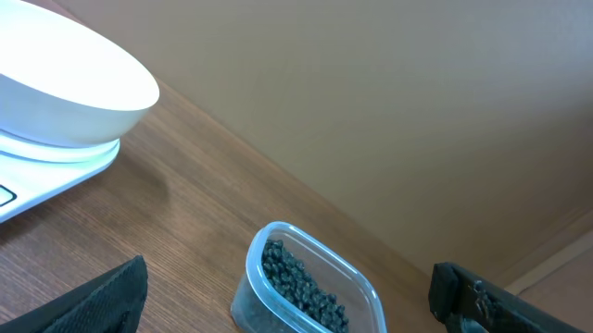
how much further forward from fingertips to the scale near column 79, row 89
Answer in centimetres. Answer: The scale near column 79, row 89: 27 centimetres.
What planar move lines the claw up with the scale near column 79, row 89, no forward motion, in centimetres? Answer: Move 24 centimetres to the left and 1 centimetre up.
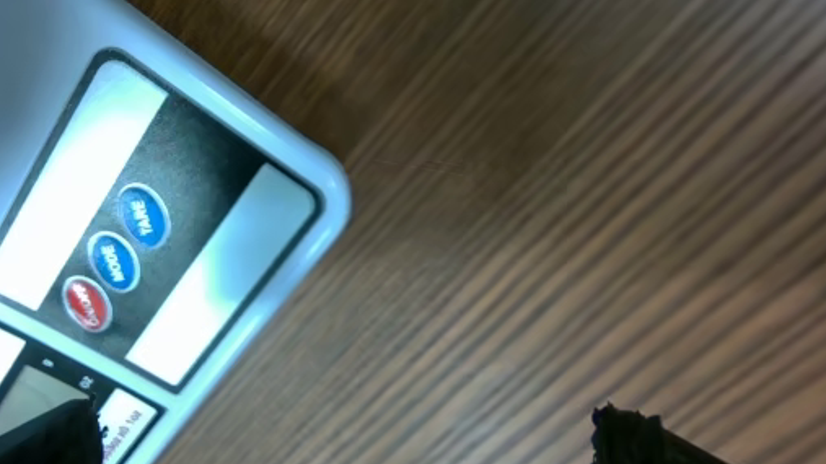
how much further forward from fingertips to the scale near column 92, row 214
Answer in centimetres. Answer: The scale: 4 centimetres.
What planar move lines the claw up with the scale, no forward motion, in centimetres? Answer: Move 6 centimetres to the left and 3 centimetres up.
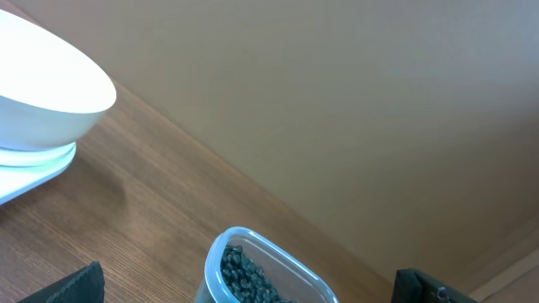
how much further forward from fingertips to the scale near column 34, row 91
Answer in centimetres. Answer: The scale near column 34, row 91: 27 centimetres.
What planar move lines the claw up with the scale near column 34, row 91, no forward motion, in centimetres? Answer: Move 25 centimetres to the left and 1 centimetre up.
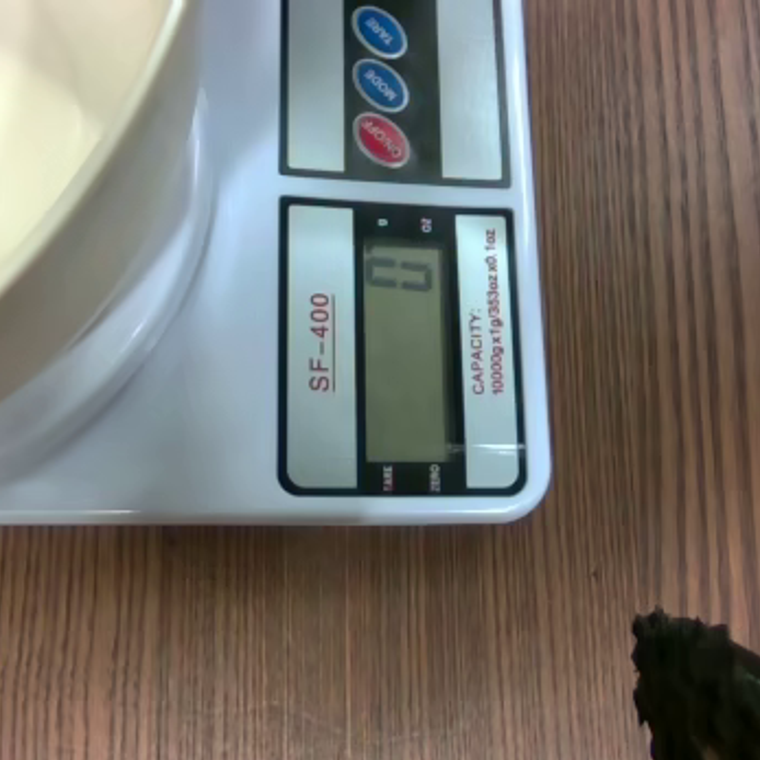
how much further forward from fingertips to the white scale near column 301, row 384
Answer in centimetres. Answer: The white scale: 7 centimetres.
